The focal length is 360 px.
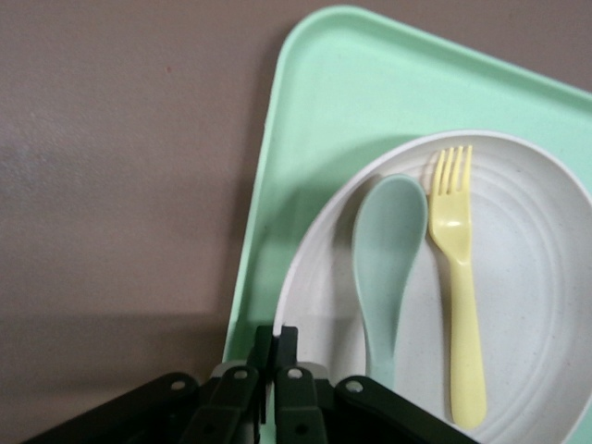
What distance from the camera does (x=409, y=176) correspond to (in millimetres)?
167

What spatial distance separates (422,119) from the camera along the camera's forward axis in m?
0.19

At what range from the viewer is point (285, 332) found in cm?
15.3

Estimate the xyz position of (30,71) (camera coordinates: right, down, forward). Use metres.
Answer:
(-0.105, -0.061, 0.140)

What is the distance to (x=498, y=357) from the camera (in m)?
0.20

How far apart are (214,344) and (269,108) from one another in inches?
4.44

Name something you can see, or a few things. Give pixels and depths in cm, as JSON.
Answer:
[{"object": "rectangular light-green tray", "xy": [314, 139], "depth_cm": 17.2}]

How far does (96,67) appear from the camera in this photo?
146mm

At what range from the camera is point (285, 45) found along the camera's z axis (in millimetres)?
153

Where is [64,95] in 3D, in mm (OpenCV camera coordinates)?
(-95, -53, 144)

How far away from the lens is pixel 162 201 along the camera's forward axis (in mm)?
159

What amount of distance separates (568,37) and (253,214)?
0.21 metres

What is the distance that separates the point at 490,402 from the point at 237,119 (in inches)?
8.09

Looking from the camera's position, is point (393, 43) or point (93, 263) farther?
point (393, 43)

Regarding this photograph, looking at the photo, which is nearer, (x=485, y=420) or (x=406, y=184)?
(x=406, y=184)

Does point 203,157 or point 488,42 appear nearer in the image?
point 203,157

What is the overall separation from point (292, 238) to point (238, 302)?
4.0 centimetres

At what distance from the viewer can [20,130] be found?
0.14 metres
